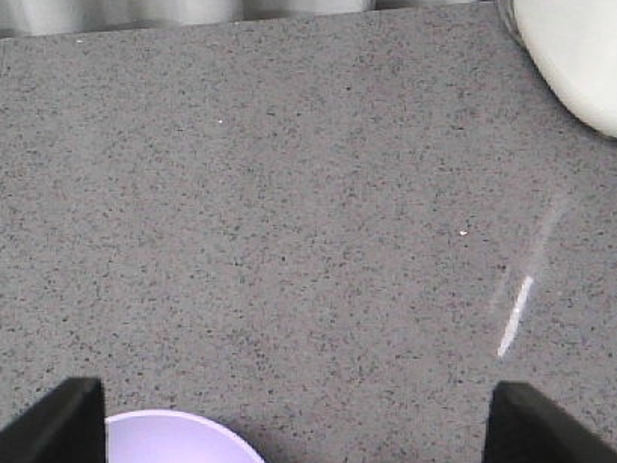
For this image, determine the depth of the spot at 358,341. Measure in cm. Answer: Looks like 45.3 centimetres.
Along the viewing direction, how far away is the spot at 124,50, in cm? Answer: About 61.3 centimetres from the camera.
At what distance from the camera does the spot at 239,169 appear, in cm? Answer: Looks like 53.5 centimetres.
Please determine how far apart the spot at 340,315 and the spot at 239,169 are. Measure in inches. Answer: ~5.5 inches
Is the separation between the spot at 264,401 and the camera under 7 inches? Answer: no
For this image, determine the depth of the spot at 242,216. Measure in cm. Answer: 50.9 centimetres, roughly.
